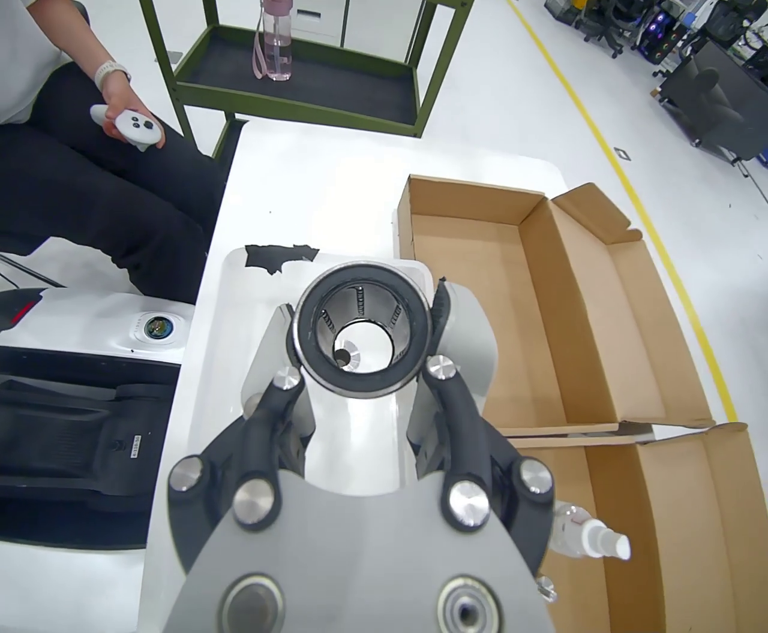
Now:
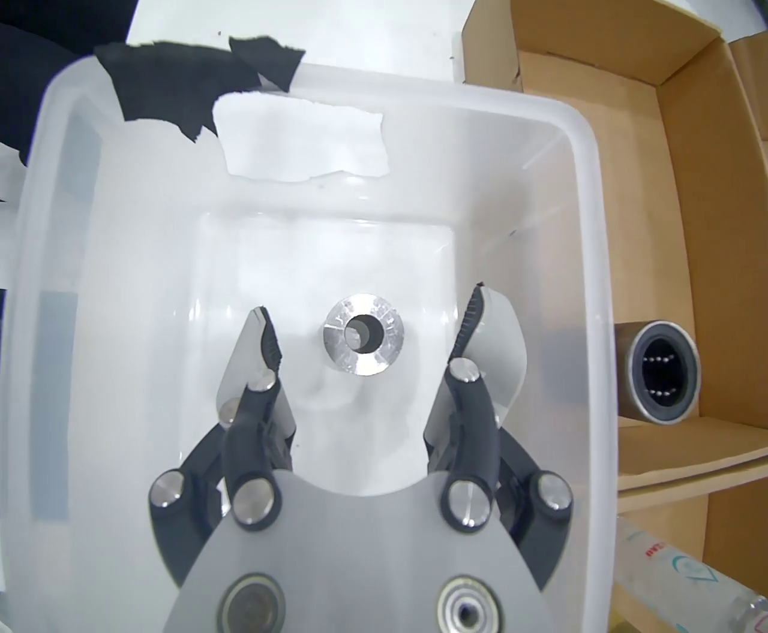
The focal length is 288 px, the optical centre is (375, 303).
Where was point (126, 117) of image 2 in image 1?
[246, 265]
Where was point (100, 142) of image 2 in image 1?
[233, 275]
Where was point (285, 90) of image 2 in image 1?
[311, 261]
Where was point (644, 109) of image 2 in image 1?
[508, 239]
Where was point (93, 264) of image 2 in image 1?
[223, 324]
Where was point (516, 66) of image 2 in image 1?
[411, 234]
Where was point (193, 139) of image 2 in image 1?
[272, 274]
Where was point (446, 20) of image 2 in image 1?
[390, 202]
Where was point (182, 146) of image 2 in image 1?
[263, 276]
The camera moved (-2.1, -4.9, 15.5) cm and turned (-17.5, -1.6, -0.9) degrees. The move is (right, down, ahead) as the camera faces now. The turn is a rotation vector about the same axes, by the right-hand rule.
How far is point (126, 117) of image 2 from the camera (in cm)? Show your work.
Same point in image 1: (246, 265)
Lens distortion: too large to triangulate
Depth ≈ 10.4 cm
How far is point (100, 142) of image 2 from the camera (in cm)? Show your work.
Same point in image 1: (233, 275)
Lens distortion: too large to triangulate
Depth ≈ 10.4 cm
